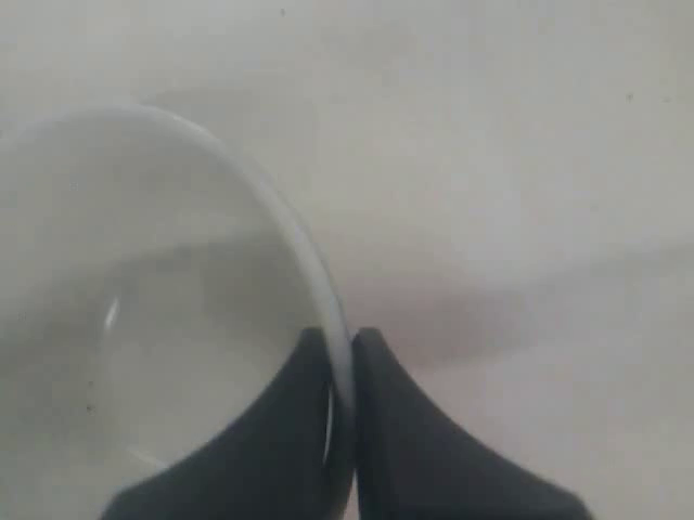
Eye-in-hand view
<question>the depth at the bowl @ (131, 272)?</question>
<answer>16.2cm.</answer>
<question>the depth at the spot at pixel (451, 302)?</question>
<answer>18.2cm.</answer>
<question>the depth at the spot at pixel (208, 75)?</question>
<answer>18.4cm.</answer>
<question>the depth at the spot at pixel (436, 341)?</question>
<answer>18.3cm.</answer>
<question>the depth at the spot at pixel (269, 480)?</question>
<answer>6.0cm.</answer>
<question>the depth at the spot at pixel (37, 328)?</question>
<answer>15.4cm.</answer>
